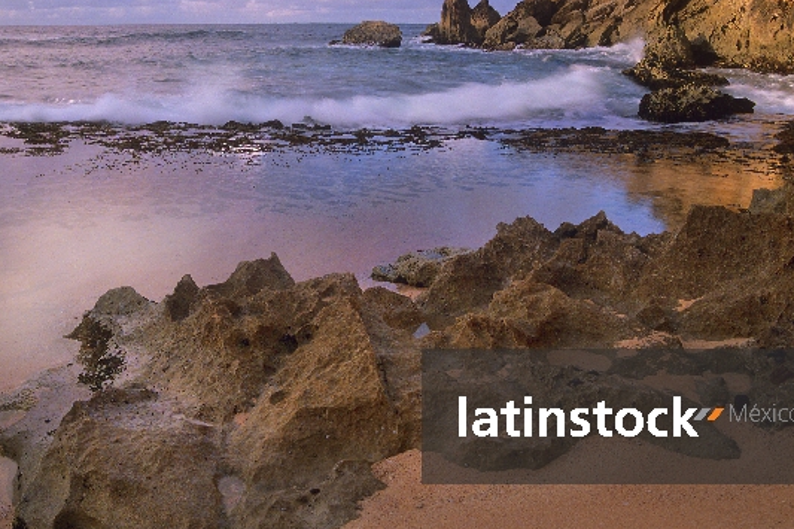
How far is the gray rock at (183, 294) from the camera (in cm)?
390.0
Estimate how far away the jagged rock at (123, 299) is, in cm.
429.7
